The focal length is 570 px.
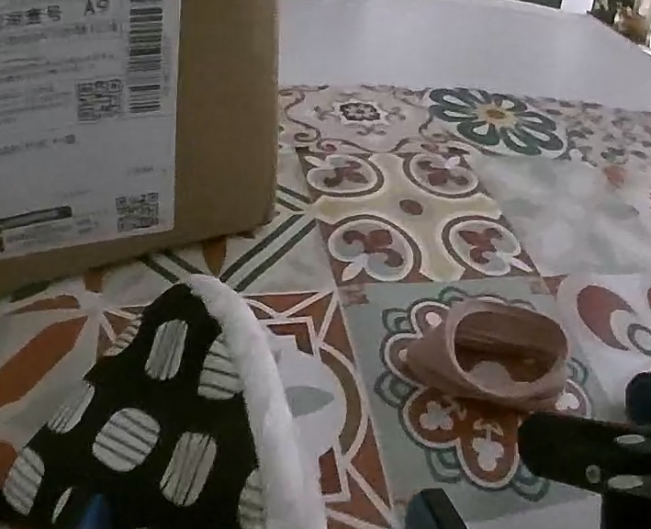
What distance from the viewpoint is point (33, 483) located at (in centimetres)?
12.4

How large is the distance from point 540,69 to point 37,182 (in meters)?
0.415

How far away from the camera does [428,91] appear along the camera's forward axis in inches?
14.69

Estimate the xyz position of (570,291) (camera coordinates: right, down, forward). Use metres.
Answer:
(0.107, 0.009, 0.230)

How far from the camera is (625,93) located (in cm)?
44.1

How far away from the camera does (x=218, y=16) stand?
16.8 centimetres

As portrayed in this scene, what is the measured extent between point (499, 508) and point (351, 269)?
11.0 centimetres

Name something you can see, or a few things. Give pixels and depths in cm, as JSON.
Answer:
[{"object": "spotted slipper", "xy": [192, 456], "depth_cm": 11.3}]

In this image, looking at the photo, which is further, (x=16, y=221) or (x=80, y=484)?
(x=16, y=221)

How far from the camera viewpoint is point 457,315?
18.7 centimetres

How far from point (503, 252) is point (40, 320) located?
0.196 metres

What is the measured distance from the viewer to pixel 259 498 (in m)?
0.101

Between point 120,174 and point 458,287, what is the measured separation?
137mm

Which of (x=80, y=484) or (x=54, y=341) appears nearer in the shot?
(x=80, y=484)

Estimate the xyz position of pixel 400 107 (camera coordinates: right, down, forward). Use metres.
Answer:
(0.048, -0.099, 0.346)

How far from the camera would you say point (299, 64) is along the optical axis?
39.2 centimetres

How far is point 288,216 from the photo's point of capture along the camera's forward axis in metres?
0.251

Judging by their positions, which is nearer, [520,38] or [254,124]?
[254,124]
